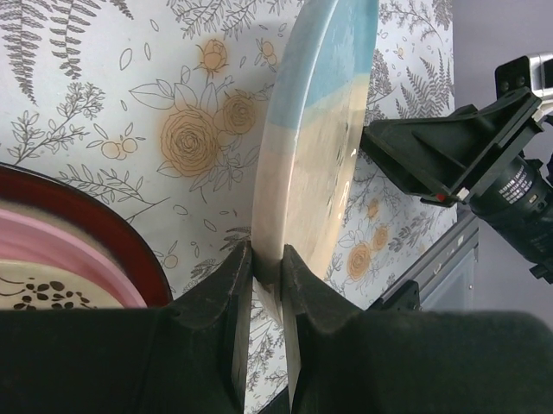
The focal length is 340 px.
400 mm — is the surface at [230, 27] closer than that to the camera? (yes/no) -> yes
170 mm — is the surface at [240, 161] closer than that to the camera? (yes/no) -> no
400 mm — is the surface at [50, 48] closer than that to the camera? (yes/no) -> yes
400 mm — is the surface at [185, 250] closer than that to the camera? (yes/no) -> yes
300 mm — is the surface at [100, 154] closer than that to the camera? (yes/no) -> yes
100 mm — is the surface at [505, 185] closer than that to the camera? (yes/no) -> no
